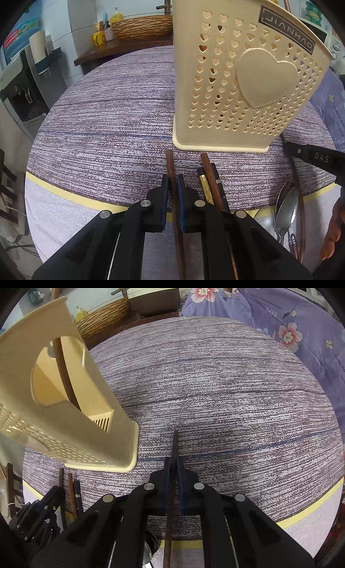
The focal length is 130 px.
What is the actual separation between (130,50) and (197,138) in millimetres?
625

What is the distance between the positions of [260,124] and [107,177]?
6.56 inches

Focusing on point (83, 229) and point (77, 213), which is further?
point (77, 213)

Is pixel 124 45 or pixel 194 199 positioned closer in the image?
pixel 194 199

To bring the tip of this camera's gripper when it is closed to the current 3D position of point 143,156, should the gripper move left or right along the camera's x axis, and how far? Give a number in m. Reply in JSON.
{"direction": "left", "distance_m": 0.033}

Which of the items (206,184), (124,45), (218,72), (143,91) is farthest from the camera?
(124,45)

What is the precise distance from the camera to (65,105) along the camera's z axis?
0.674ft

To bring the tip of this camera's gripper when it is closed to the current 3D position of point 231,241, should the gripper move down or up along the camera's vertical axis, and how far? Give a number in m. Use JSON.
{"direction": "down", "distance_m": 0.020}

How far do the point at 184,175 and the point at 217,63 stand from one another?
10.5 centimetres

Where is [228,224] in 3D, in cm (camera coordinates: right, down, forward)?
(3.2, 4.7, 6.2)

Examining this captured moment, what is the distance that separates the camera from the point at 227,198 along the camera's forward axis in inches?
4.64

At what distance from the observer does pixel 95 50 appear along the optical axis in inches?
19.70

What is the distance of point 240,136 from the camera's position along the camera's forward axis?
127 mm

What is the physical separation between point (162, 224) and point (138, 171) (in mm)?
78

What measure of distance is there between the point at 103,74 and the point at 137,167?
282mm

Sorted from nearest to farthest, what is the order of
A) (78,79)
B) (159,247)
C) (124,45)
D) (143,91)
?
(159,247) < (143,91) < (124,45) < (78,79)

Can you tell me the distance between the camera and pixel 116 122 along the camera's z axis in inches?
6.79

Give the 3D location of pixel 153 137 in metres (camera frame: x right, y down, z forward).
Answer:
(-0.024, -0.009, 0.159)

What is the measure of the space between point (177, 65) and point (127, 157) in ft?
0.361

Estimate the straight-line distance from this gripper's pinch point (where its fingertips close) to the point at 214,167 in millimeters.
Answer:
45

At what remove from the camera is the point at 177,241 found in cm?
9.2

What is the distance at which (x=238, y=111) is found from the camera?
9.8 centimetres

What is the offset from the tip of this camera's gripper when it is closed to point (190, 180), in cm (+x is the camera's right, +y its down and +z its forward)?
(1.8, 0.1, 0.0)

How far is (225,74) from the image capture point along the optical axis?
7.2cm

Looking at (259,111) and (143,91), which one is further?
(143,91)

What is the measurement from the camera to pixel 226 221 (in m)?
0.064

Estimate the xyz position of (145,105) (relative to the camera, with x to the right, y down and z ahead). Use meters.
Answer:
(-0.041, -0.060, 0.192)
